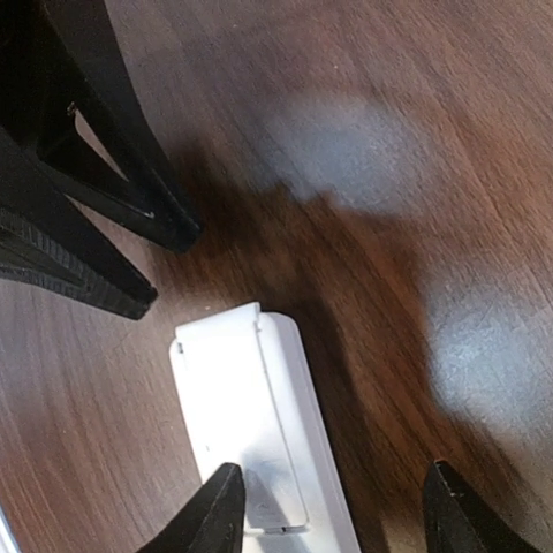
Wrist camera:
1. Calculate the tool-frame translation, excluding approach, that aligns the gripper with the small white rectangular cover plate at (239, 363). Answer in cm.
2.5 cm to the left, 2.6 cm up.
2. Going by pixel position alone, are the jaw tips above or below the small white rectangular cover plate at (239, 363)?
Below.
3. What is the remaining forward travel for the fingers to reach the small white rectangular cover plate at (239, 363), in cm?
1.8 cm.
